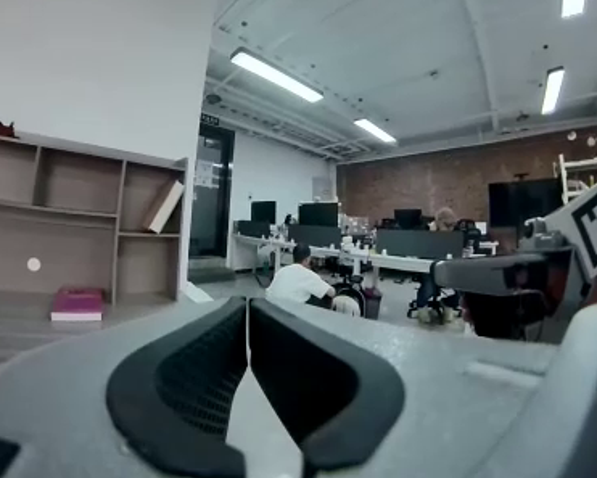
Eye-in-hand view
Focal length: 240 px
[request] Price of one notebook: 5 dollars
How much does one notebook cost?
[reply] One notebook costs 5 dollars.
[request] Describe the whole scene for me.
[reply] The view looks past a pair of black gripper fingers into an office with desks, monitors and a brown brick wall at the back. A person in a white top is low down near the middle, and another person is by the desks farther right. On the left is a shelf unit with a few items on it, and bright lights hang from the ceiling.
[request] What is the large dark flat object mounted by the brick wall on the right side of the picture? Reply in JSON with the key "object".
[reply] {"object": "screen"}
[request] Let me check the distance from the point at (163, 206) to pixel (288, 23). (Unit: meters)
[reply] 2.12 metres
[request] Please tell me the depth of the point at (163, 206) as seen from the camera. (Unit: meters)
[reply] 0.82 metres
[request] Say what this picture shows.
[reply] It shows an office with people, desks and monitors, seen from behind a black two-fingered gripper beside a shelf unit.
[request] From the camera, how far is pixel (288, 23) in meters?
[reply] 1.70 metres
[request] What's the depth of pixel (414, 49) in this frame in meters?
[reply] 2.05 metres
